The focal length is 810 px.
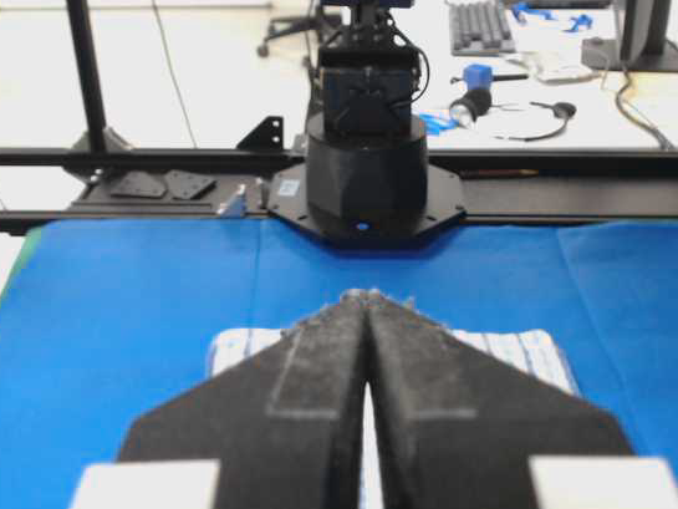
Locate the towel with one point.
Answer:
(521,350)

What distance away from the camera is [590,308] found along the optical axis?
703 mm

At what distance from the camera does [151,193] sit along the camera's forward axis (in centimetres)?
90.4

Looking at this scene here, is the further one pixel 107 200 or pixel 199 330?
pixel 107 200

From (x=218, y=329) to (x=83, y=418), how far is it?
14.0cm

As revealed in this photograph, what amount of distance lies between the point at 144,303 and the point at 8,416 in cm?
16.5

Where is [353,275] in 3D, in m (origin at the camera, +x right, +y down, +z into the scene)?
(0.014, 0.020, 0.752)

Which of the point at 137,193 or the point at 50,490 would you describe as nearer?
the point at 50,490

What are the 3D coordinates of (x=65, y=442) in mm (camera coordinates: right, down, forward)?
(-188, 129, 554)

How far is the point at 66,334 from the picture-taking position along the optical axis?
66.9 cm

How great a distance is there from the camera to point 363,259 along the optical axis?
77.8 centimetres

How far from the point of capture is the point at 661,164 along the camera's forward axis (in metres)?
0.95

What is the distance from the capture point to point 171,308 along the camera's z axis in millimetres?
703

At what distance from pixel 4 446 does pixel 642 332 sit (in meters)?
0.50

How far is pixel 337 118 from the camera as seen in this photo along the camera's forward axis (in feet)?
2.49

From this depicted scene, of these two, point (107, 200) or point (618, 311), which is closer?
point (618, 311)

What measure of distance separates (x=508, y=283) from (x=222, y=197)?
338 mm

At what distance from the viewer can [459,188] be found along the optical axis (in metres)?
0.87
